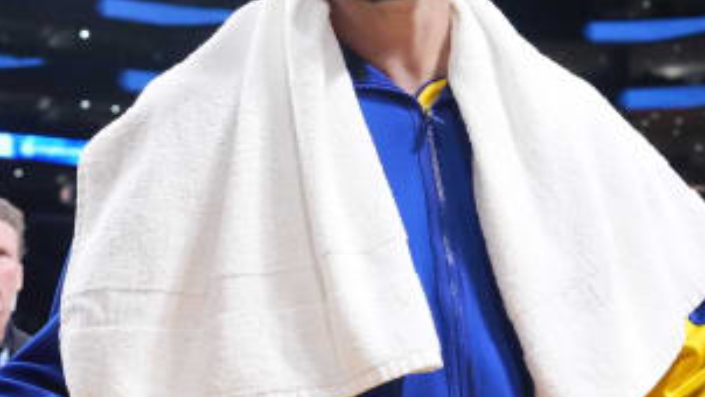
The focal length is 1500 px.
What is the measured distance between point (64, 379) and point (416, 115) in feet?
2.10

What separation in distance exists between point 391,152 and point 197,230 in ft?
1.04

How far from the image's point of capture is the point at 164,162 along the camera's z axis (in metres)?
2.14

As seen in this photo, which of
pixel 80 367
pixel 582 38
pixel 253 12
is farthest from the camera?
pixel 582 38

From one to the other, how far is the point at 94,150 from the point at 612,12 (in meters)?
32.2

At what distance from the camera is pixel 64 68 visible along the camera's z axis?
32.2 metres

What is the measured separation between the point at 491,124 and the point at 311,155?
30 cm

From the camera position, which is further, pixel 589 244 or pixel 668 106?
pixel 668 106

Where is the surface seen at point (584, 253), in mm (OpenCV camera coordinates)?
(337, 80, 2167)

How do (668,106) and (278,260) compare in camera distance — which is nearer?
(278,260)

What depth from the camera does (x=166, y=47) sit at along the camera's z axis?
106 feet

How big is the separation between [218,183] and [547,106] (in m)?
0.54

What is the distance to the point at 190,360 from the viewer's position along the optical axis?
2.00 m

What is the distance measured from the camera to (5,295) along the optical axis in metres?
4.51

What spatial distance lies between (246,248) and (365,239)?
6.5 inches

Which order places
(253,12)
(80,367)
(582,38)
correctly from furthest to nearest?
(582,38) → (253,12) → (80,367)

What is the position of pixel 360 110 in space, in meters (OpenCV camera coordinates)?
(0.01, -0.13, 2.19)

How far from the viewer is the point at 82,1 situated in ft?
101

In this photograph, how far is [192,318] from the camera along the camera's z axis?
2039 millimetres

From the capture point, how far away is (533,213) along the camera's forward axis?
7.15ft

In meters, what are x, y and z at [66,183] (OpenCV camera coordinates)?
(-6.14, -0.33, 32.46)

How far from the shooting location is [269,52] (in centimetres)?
226
